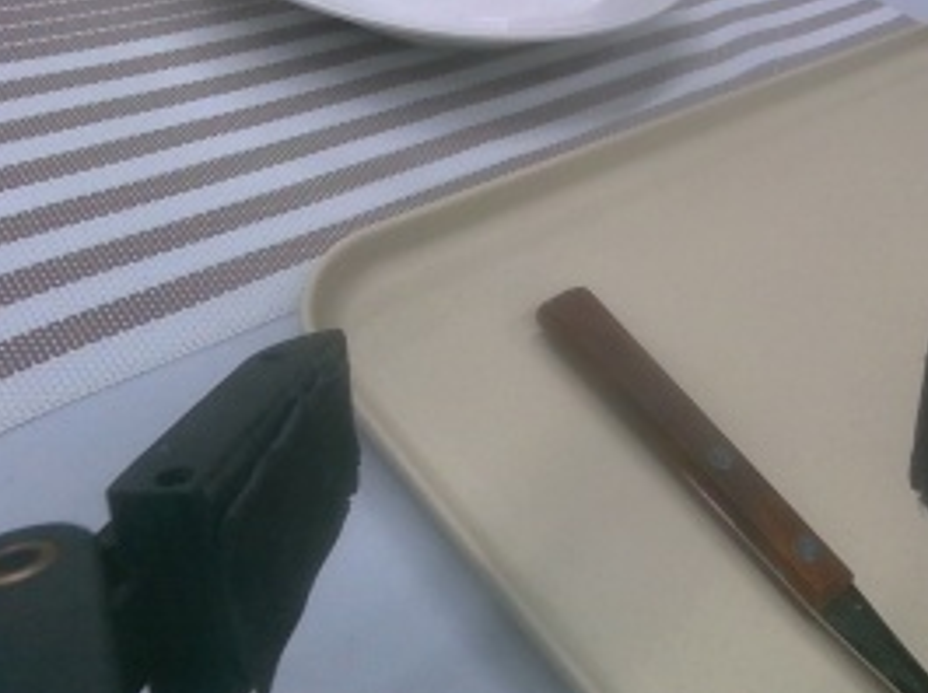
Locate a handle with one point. (695, 446)
